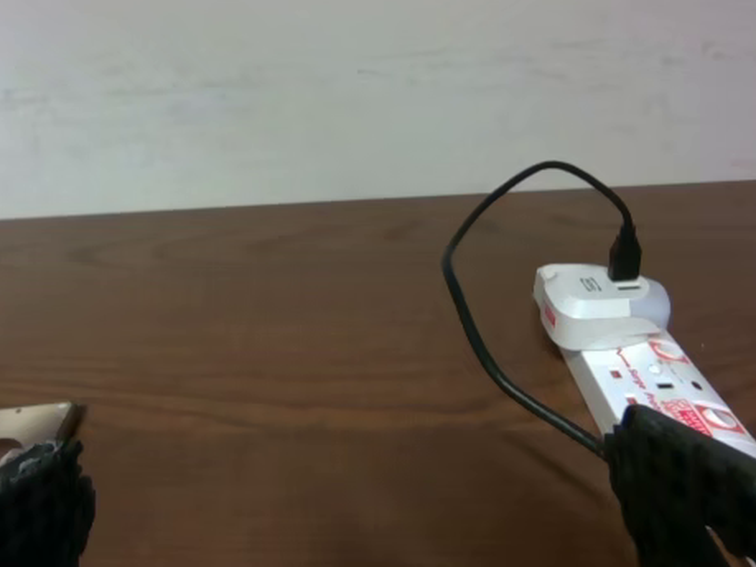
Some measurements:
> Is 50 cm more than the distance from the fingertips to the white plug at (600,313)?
yep
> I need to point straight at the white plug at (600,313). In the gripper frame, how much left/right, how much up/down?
right by 16.0 cm and down by 7.9 cm
